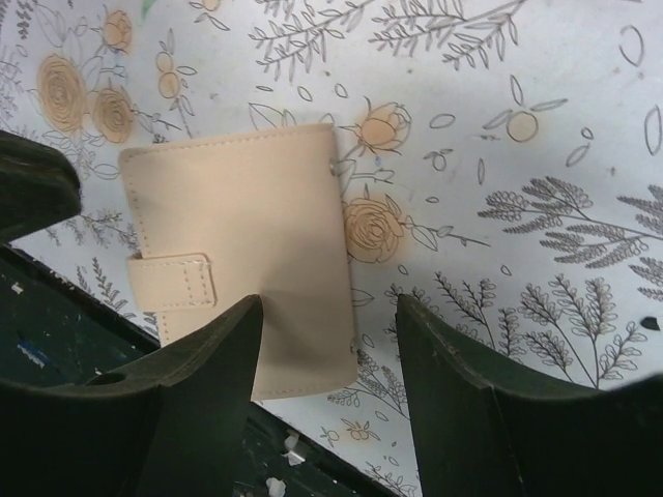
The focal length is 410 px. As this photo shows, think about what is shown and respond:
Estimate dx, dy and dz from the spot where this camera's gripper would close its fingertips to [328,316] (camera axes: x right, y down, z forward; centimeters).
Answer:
(0.0, 0.5, 1.1)

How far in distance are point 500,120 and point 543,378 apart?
0.287 feet

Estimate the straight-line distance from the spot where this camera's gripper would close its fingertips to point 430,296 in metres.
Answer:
0.04

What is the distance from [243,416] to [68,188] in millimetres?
80

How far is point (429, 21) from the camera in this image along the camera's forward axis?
0.13m

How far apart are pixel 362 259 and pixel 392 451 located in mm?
92

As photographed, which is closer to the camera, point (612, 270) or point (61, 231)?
point (612, 270)

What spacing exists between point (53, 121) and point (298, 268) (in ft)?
0.59

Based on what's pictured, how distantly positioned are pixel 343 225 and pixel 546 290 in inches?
2.99

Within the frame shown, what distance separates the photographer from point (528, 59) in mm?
124

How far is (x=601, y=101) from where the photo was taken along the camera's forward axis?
0.391ft

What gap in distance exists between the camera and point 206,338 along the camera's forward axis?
100mm

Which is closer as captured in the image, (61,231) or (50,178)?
(50,178)

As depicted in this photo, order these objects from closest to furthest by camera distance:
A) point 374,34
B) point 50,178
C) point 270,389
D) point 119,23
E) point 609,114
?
point 50,178
point 609,114
point 374,34
point 270,389
point 119,23

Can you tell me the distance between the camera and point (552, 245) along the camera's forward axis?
0.14m

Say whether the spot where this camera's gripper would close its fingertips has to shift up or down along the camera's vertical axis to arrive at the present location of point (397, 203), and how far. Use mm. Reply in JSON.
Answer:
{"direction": "up", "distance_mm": 38}

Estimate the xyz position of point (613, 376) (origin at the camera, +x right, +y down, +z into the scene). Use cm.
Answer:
(9.6, 4.2, 13.7)

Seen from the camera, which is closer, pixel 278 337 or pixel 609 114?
pixel 609 114

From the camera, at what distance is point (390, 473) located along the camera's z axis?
189mm

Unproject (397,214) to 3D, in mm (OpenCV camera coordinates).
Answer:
(25, -14, 155)

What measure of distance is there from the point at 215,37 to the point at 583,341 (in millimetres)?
184

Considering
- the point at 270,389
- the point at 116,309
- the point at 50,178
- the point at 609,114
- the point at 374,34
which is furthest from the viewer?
the point at 116,309

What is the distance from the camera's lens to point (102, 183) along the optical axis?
0.22 meters

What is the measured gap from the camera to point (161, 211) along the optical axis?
0.15 m

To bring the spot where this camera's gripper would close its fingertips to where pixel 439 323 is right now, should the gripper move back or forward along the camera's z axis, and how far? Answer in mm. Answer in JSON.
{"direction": "back", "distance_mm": 34}

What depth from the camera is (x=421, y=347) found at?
4.43 inches

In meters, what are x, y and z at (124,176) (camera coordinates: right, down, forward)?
(-0.076, -0.028, 0.148)
